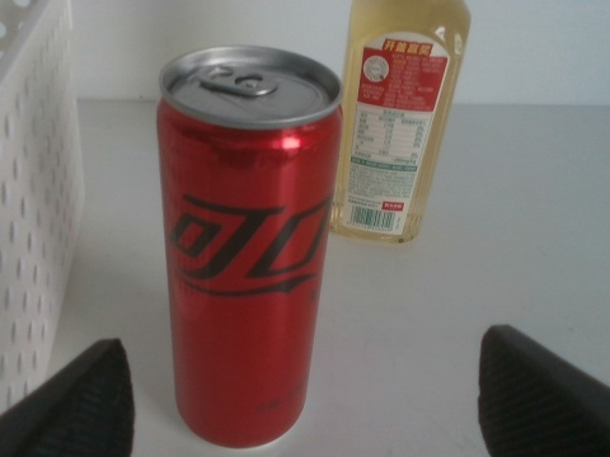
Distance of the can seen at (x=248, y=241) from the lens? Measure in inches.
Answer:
Approximately 6.6 inches.
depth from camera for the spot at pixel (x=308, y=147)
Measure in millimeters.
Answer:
I'd estimate 160 millimeters.
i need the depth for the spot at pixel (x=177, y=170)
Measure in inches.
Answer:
About 6.3 inches.
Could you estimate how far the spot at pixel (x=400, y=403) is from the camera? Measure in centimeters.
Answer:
About 26.2 centimeters from the camera.
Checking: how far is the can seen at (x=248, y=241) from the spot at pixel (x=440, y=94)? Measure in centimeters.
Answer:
About 17.9 centimeters, straight-line.
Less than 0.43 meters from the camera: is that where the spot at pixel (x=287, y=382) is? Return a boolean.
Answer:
True
